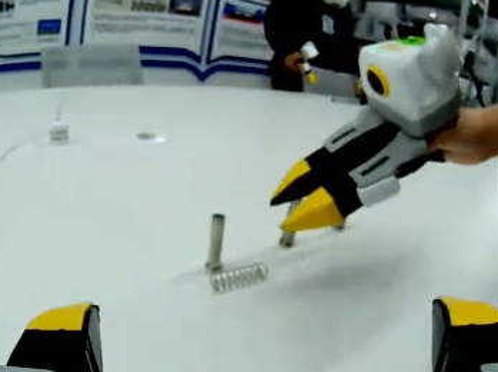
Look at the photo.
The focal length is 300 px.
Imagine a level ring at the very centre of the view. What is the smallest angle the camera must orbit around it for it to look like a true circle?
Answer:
approximately 63 deg
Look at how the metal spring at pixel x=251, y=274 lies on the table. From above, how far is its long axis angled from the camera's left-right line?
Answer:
approximately 30 deg
